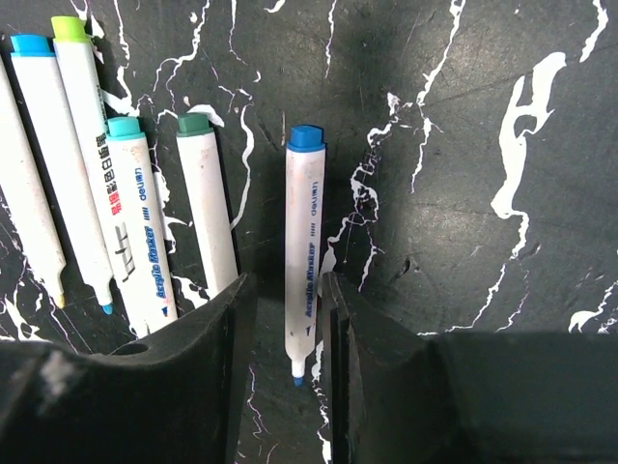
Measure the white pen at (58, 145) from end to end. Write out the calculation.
Physical size ≈ 11.0 cm
Edge pixels: (27, 35), (106, 313)
Size in pixels = √((106 − 27)² + (313 − 35)²) = 289 px
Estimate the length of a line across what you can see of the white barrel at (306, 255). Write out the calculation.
Physical size ≈ 1.3 cm
Edge pixels: (285, 255), (318, 255)
Size in pixels = 318 − 285 = 33 px
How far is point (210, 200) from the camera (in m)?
0.137
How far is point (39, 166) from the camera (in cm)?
15.1
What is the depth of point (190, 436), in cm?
6.6
